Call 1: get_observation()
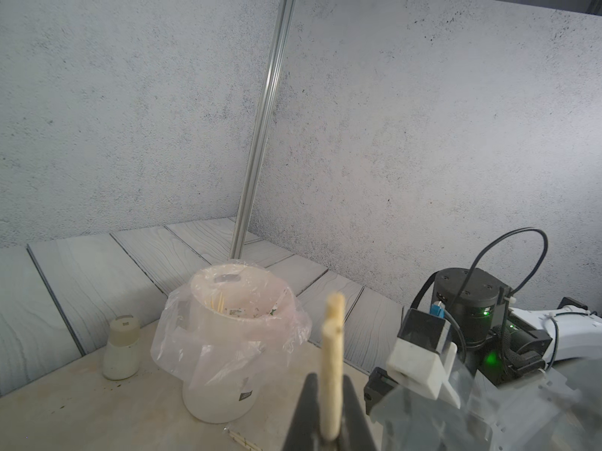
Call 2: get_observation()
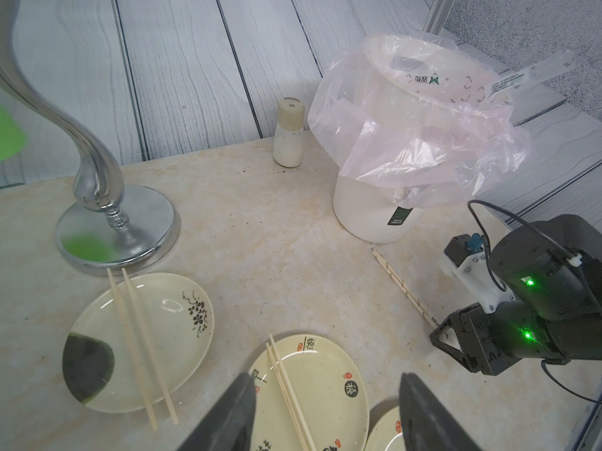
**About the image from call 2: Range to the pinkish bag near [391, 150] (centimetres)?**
27.1

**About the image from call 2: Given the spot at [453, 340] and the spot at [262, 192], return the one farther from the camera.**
spot at [262, 192]

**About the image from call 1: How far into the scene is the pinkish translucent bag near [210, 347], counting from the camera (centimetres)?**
37.7

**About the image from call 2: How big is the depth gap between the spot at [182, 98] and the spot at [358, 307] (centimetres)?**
10.5

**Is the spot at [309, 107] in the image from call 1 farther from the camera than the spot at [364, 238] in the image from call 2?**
yes

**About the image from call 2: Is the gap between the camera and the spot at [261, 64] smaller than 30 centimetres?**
no

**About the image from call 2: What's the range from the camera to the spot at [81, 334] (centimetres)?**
30.0

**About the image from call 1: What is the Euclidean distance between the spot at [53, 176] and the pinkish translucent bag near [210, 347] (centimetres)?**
36.2

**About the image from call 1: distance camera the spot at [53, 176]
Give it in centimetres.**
44.1

